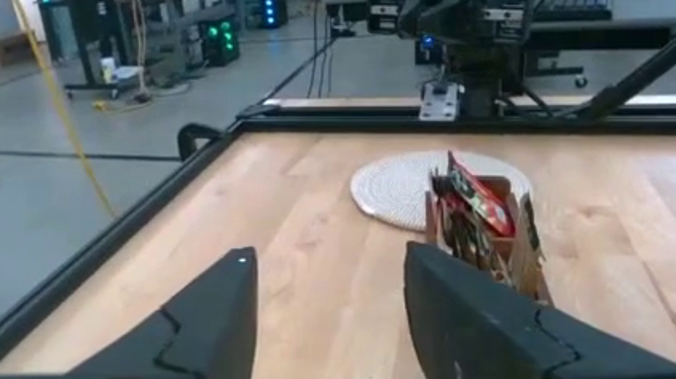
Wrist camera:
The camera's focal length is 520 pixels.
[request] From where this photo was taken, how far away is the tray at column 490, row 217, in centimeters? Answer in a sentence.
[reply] The tray at column 490, row 217 sits 42.1 centimeters from the camera.
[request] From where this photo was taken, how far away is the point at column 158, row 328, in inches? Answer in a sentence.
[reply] Seen from the camera, the point at column 158, row 328 lies at a depth of 2.6 inches.
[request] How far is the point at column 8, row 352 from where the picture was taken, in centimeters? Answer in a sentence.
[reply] Relative to the camera, the point at column 8, row 352 sits at a depth of 39.2 centimeters.
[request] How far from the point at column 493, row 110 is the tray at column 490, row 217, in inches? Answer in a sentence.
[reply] The segment joining the tray at column 490, row 217 and the point at column 493, row 110 has a length of 15.1 inches.
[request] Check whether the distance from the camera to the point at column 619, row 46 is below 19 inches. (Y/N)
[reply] N
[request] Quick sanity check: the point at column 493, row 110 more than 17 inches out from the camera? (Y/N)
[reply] Y
